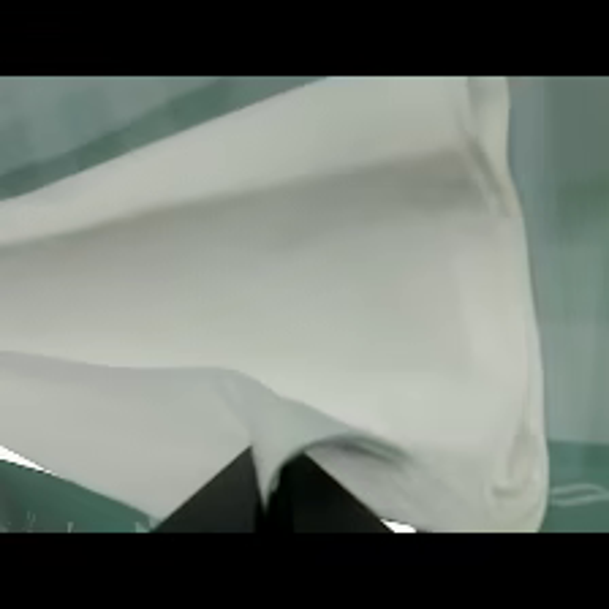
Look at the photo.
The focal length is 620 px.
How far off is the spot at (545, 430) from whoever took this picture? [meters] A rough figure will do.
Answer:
0.22
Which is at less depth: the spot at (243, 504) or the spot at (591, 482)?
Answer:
spot at (243, 504)
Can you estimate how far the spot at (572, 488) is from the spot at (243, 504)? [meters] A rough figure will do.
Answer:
0.13
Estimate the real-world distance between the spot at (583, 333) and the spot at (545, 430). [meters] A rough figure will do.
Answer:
0.04
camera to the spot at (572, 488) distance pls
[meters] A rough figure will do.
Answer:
0.22
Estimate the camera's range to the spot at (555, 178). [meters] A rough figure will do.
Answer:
0.19
